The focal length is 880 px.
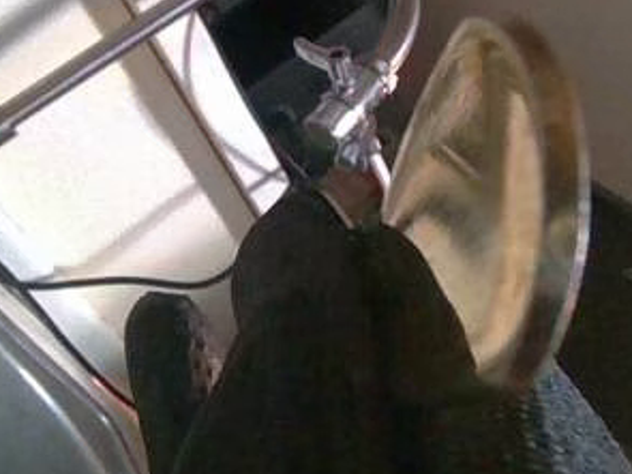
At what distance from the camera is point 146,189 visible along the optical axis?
0.711m

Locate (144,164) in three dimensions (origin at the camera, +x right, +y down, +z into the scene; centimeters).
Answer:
(-14.1, -6.0, 69.5)

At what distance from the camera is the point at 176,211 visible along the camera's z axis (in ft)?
2.426

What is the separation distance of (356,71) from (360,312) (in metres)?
0.342

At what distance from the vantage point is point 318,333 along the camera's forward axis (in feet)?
0.230

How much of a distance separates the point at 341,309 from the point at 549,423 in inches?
0.76

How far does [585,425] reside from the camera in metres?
0.067

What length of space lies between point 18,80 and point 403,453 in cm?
56.8

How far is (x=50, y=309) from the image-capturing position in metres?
0.699

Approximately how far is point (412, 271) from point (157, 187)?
651 mm

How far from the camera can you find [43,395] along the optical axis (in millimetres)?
614

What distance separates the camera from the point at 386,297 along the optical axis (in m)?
0.079

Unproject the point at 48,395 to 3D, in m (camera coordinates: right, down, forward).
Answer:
(-0.193, 0.114, 0.615)

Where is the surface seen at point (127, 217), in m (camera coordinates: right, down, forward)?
(-0.160, -0.016, 0.717)

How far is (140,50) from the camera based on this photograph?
0.607 m

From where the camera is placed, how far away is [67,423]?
61.6 cm
